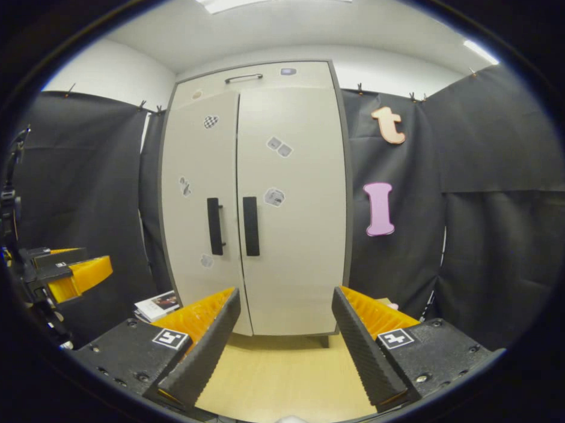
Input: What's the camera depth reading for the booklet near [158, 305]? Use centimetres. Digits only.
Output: 61.0
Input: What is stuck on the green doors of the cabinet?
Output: The doors are off-white, with stickers on them.
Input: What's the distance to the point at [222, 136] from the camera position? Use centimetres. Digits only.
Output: 42.1
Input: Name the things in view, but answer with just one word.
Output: Cabinet
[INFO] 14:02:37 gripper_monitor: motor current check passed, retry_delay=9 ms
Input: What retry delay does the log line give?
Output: The log line gives a retry delay of 9 ms.
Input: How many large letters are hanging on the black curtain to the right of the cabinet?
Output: Two letters.
